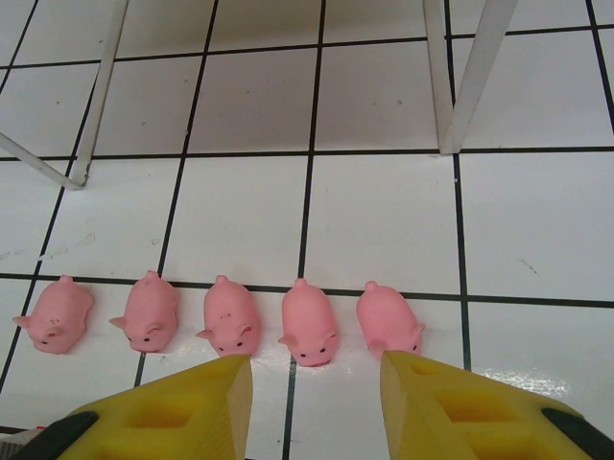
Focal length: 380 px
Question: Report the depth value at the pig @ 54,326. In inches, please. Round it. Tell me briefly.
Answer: Roughly 9 inches.

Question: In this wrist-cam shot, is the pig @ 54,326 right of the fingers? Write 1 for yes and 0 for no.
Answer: 0

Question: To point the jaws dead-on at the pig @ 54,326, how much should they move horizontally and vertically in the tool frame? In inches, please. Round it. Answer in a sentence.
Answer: Move the gripper 6 inches left and 3 inches down.

